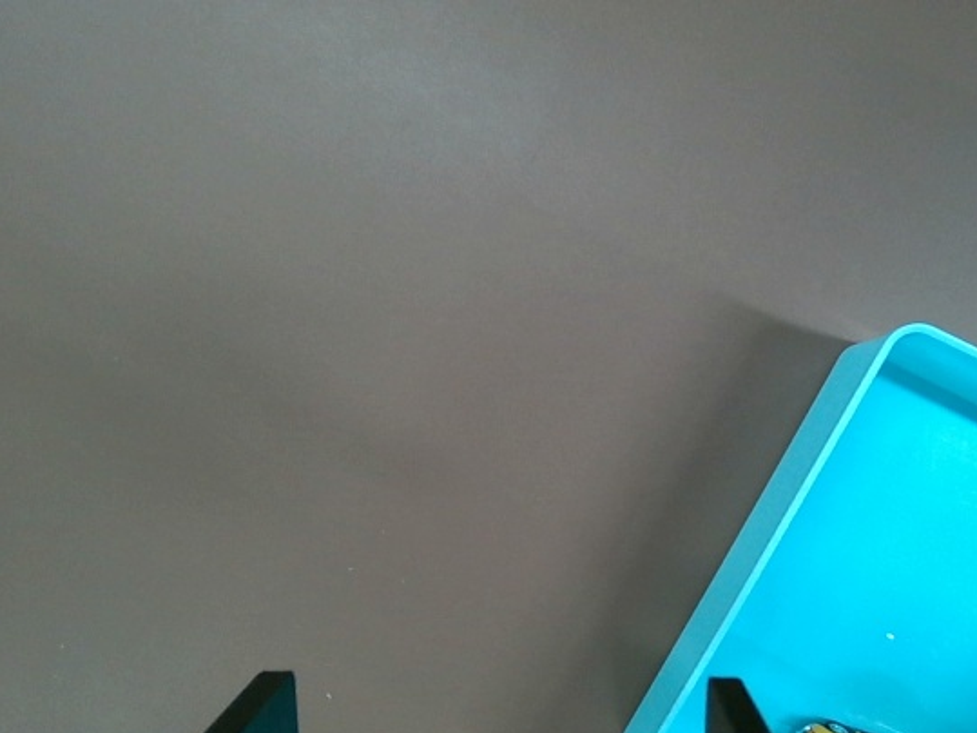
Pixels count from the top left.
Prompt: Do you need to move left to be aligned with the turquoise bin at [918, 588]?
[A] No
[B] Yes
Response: [A] No

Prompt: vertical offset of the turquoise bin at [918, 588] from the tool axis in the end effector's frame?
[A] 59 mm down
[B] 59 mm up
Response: [A] 59 mm down

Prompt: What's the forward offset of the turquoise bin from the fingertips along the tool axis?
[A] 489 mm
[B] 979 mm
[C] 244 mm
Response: [C] 244 mm

